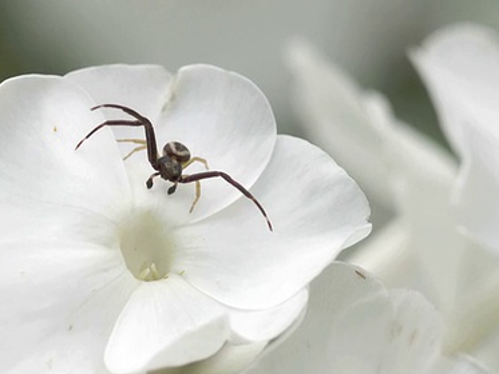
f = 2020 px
the white flower at (123, 238) to the spider at (169, 159) straight line (centimetres)	0.6
the white flower at (123, 238) distance from viewpoint (centimetres)	12.5
true length of the spider at (169, 159) (centimetres)	1.3
